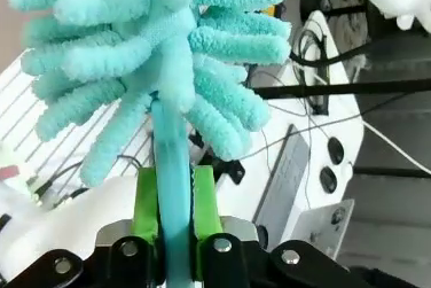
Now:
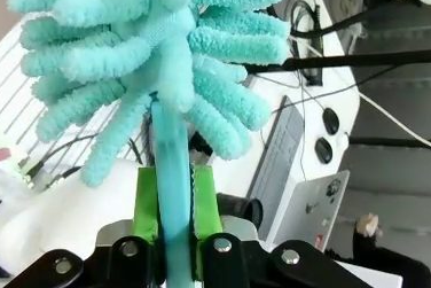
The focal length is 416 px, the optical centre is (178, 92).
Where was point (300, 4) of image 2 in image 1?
[308, 33]
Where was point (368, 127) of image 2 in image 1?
[372, 158]
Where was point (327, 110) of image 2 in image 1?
[332, 139]
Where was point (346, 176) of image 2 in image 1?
[351, 204]
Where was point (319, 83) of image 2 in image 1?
[325, 112]
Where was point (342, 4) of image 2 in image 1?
[346, 35]
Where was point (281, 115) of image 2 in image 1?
[287, 143]
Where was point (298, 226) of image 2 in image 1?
hidden
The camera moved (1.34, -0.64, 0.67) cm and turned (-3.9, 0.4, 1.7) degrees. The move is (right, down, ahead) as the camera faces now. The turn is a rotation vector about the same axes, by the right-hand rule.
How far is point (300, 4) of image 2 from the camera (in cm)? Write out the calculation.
Same point in image 1: (308, 33)
Lens distortion: too large to triangulate
Depth ≈ 119.5 cm
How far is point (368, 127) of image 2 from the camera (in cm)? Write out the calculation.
Same point in image 1: (372, 158)
Lens distortion: too large to triangulate
Depth ≈ 280.4 cm
